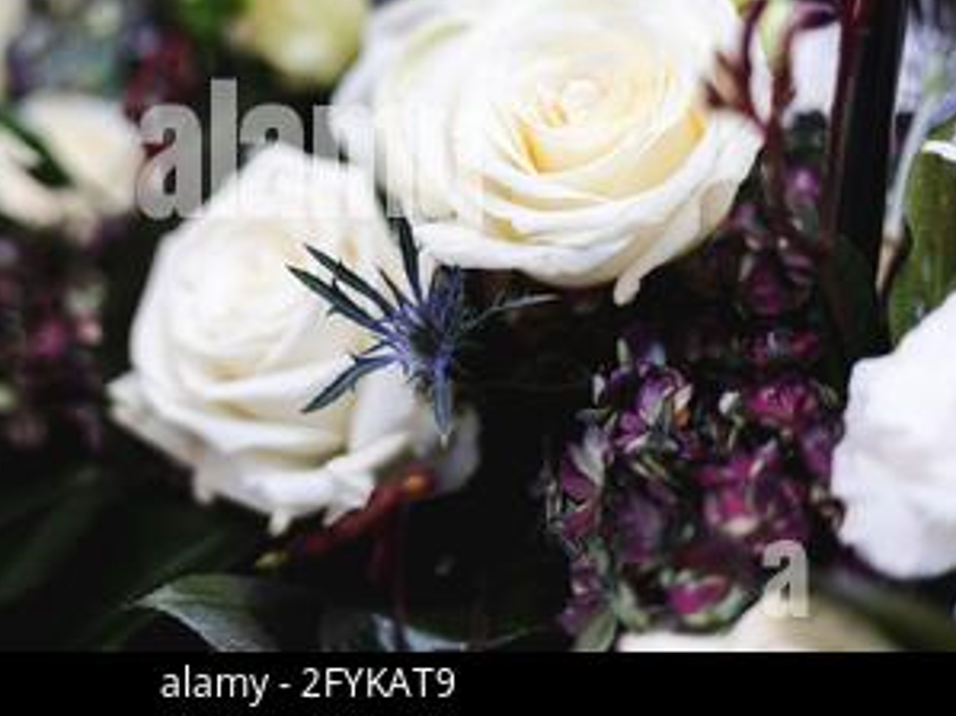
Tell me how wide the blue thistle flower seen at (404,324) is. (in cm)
4.1 centimetres

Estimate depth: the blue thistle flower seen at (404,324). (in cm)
53.1 centimetres

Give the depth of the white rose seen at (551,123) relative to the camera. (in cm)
53.8 centimetres

